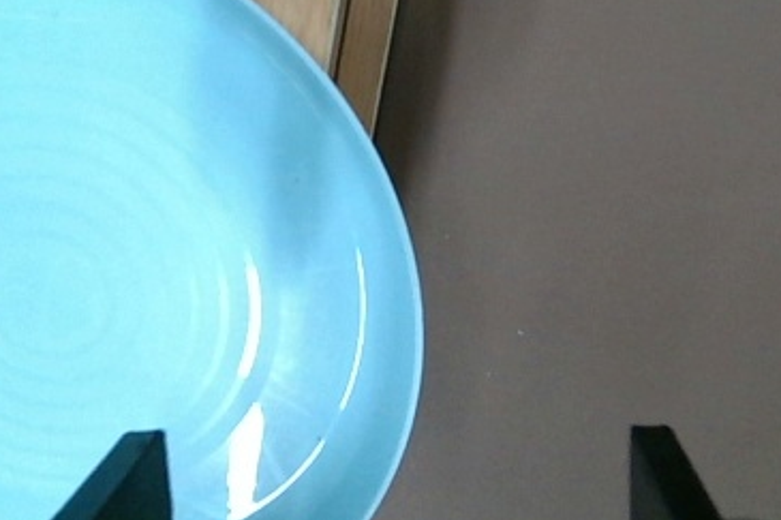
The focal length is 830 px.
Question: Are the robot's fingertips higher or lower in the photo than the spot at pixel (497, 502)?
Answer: higher

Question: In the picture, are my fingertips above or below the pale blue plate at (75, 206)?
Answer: below

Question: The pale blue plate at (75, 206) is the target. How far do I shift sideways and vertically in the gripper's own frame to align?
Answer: left by 3.0 inches; up by 1.6 inches

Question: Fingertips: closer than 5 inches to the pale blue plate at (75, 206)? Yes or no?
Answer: yes

